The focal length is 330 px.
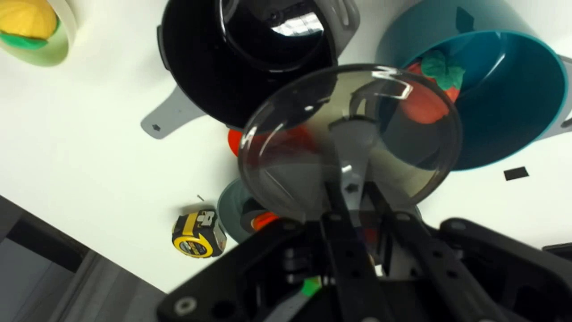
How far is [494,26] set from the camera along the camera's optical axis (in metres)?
0.181

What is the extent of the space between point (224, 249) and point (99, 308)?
1.548 meters

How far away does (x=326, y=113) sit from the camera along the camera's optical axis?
154mm

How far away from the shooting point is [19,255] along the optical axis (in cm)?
228.7

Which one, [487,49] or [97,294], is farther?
[97,294]

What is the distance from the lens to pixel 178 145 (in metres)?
0.401

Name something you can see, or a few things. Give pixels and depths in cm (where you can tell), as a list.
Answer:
- round see-through lid [322, 152]
- round teal-blue pot [514, 103]: 24.4 cm

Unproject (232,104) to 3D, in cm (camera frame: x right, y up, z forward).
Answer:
(-4.3, 4.4, 25.3)

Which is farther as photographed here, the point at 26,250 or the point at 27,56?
the point at 26,250

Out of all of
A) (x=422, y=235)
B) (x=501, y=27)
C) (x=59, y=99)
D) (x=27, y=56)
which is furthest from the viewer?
(x=59, y=99)

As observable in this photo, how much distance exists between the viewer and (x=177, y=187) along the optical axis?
0.461 m

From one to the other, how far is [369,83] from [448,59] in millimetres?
148

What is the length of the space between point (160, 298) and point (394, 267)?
167.2 cm

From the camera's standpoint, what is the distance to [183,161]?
1.378 feet

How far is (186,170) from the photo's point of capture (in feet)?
1.419

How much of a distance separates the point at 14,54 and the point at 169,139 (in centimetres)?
15.9

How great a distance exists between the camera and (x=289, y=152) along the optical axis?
0.544 ft

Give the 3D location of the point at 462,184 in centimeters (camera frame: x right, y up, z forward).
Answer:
(20.1, -2.6, 37.8)
